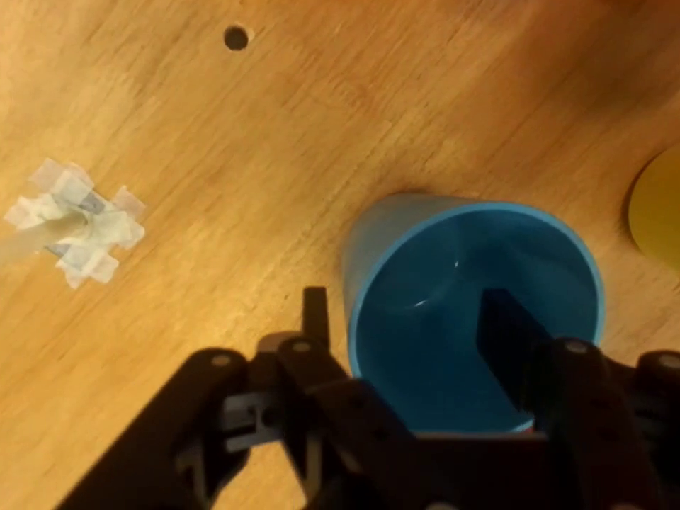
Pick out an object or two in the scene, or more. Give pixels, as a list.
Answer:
- blue cup (375, 230)

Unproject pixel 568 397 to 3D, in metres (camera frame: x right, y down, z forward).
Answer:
(0.043, 0.027, 0.100)

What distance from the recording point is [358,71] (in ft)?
0.689

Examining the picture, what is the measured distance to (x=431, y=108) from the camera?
219mm

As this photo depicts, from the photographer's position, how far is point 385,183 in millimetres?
225

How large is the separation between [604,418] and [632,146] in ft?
0.590

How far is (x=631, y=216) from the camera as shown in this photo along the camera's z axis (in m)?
0.237

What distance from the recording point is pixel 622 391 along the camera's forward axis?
104 millimetres

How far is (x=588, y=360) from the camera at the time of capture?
4.82 inches

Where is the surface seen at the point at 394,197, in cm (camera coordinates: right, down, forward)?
(2.2, -2.3, 21.1)

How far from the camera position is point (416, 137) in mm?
221

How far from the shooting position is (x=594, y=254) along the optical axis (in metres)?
0.249

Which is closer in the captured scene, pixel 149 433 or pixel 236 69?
pixel 149 433

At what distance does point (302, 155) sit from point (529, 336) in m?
0.120

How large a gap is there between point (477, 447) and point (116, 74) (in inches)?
7.22

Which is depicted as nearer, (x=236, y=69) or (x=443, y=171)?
(x=236, y=69)

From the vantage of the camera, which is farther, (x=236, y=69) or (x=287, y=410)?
(x=236, y=69)

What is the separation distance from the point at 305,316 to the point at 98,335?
0.130 m
